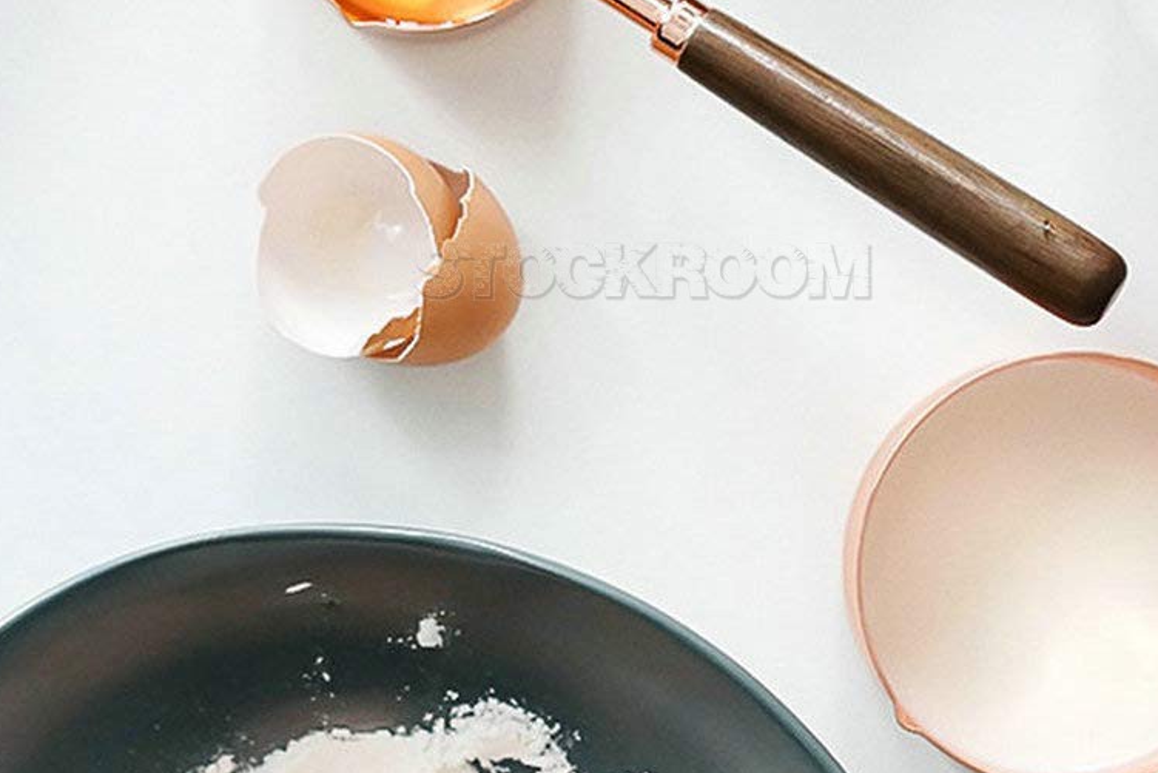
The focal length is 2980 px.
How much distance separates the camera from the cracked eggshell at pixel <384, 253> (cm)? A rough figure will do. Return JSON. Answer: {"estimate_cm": 61}
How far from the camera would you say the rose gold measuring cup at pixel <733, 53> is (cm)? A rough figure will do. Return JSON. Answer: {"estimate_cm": 56}
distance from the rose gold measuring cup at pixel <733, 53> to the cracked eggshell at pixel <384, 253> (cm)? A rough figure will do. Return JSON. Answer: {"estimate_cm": 10}
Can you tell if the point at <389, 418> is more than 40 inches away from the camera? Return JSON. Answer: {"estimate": false}
